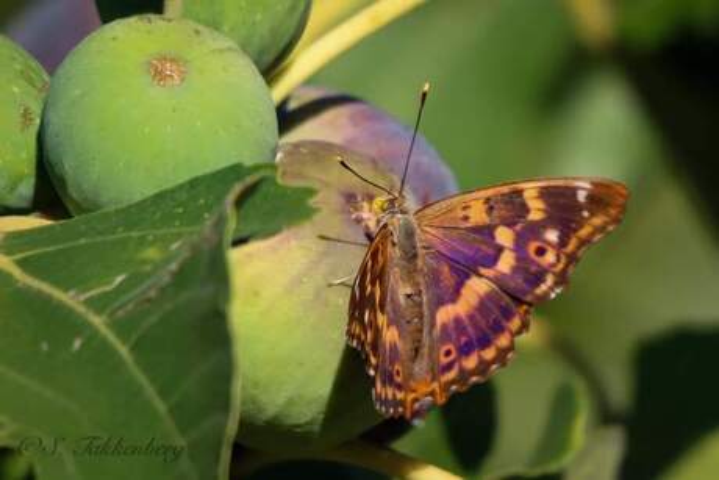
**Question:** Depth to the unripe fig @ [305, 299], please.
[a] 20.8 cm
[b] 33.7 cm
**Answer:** [b]

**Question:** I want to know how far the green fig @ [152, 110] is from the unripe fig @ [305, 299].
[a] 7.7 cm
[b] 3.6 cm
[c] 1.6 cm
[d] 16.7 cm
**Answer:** [b]

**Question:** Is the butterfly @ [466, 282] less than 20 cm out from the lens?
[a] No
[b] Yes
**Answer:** [a]

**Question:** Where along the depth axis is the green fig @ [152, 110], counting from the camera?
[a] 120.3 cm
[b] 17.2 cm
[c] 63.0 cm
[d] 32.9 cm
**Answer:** [d]

